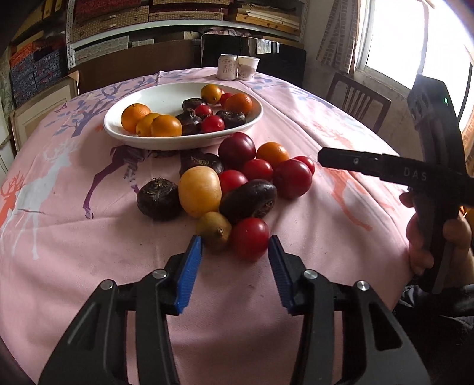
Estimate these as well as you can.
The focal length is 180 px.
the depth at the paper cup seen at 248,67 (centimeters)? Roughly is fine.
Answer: 49 cm.
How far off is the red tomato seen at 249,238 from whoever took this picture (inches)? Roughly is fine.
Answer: 5 in.
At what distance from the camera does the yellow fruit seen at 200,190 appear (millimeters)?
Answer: 130 mm.
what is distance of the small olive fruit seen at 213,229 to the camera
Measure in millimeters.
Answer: 124 mm.
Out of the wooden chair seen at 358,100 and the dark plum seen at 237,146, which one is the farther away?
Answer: The wooden chair.
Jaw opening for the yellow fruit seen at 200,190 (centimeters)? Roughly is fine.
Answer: 3 cm.
